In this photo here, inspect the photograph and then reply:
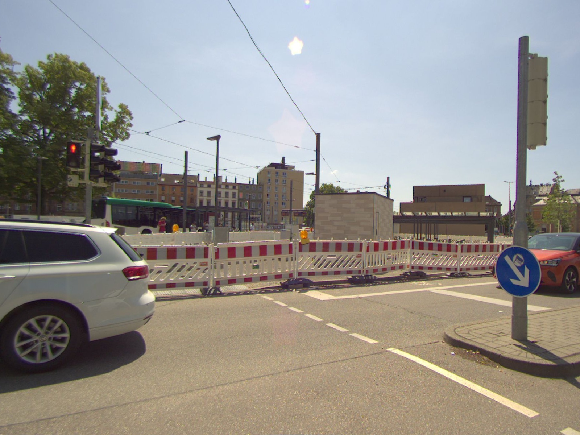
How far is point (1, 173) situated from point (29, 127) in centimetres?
1288

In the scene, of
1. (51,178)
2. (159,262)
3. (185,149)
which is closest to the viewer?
(159,262)

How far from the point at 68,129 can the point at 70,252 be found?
151ft

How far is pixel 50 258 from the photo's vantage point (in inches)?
147

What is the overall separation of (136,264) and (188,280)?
418 centimetres

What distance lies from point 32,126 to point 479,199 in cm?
5521

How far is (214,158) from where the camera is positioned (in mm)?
13716

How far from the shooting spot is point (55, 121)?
43.2 meters

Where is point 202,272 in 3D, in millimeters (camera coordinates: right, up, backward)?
(-2783, -1691, -11508)

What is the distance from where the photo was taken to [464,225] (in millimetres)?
38823

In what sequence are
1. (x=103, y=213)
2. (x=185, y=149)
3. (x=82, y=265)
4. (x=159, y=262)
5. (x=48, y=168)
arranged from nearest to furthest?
(x=82, y=265) → (x=159, y=262) → (x=103, y=213) → (x=185, y=149) → (x=48, y=168)

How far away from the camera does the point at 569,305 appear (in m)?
6.00

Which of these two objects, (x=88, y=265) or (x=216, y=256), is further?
(x=216, y=256)

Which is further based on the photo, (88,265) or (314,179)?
(314,179)

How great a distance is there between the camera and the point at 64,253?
12.5ft

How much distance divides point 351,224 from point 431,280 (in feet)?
17.7

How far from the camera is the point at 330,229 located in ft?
51.2

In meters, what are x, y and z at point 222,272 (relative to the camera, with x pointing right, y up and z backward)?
(-2.21, -1.72, -11.67)

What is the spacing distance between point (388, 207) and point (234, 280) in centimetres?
1120

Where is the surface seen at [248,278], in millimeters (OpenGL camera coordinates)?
(-1003, -1427, -8719)

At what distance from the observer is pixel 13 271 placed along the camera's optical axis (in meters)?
3.46

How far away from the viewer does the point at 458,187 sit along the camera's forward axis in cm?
4752

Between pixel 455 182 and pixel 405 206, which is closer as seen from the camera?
pixel 405 206
